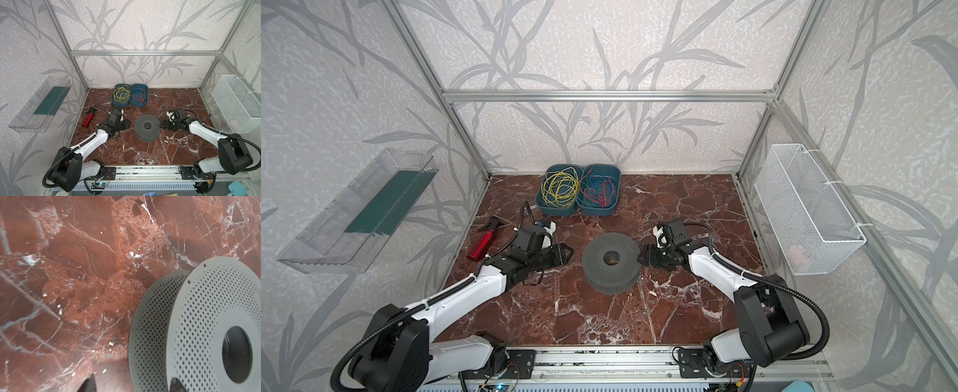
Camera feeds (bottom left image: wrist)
(1) In a straight line, how far is the spool at (206, 310) from the fingertips?
Solution: The fingertips are 4.2 inches from the spool at (206, 310).
